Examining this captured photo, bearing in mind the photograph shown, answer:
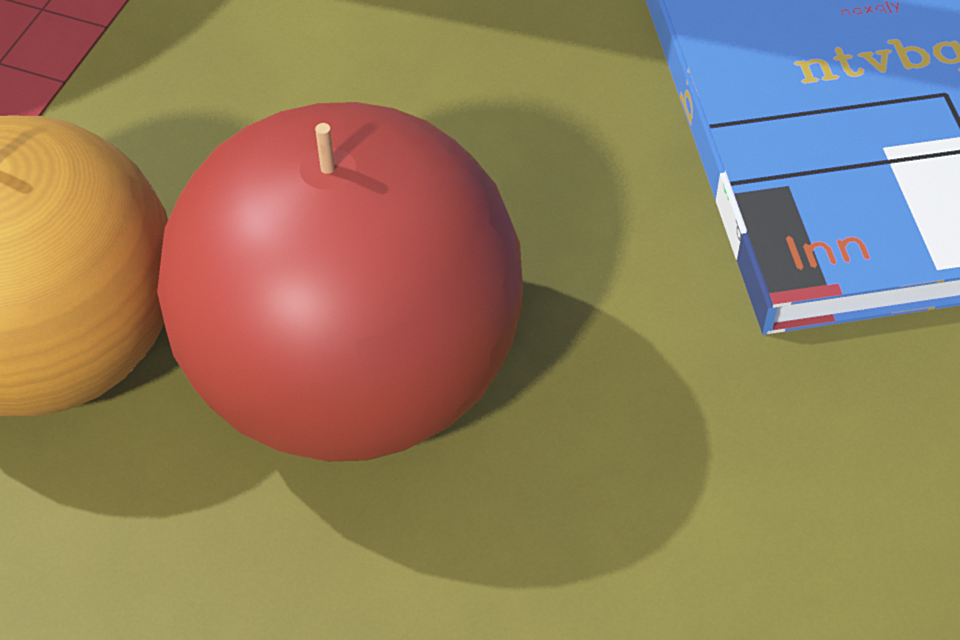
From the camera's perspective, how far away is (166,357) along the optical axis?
0.34m

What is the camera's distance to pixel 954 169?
35.6 cm

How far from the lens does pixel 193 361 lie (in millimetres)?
292

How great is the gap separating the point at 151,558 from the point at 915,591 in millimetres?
146

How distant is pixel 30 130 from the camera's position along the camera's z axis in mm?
307

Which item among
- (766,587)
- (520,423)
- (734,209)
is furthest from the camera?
(734,209)

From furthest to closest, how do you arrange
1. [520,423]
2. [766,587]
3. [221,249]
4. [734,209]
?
[734,209] → [520,423] → [766,587] → [221,249]

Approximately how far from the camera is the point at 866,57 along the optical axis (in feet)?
1.24

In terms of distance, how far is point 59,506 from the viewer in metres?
0.32

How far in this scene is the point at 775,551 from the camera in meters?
0.31

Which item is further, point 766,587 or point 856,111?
point 856,111

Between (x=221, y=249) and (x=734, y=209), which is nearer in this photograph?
(x=221, y=249)

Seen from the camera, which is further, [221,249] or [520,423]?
[520,423]

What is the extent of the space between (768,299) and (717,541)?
5.5 centimetres

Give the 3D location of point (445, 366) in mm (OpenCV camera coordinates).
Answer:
(-6, 8, 287)

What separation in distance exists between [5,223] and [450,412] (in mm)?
88

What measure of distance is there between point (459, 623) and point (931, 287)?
0.411 feet

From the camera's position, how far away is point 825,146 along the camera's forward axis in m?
0.36

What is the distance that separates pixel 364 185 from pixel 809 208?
113 millimetres

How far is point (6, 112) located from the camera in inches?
15.06

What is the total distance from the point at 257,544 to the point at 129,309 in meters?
0.05

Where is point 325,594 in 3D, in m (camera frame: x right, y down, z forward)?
(-0.029, 0.052, 0.306)

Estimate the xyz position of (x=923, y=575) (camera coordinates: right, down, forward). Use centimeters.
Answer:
(8.5, 4.9, 30.7)
